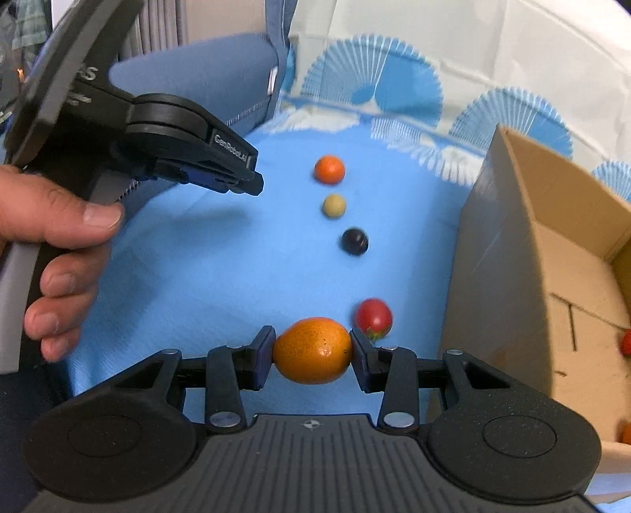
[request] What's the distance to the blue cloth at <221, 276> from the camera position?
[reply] approximately 26.3 cm
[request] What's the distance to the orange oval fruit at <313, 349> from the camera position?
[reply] approximately 11.6 cm
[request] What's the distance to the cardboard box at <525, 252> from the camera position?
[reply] approximately 13.4 cm
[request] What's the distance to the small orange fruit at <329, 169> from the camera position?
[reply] approximately 35.5 cm
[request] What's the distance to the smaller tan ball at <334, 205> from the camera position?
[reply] approximately 32.1 cm
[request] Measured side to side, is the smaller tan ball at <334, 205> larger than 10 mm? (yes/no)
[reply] yes
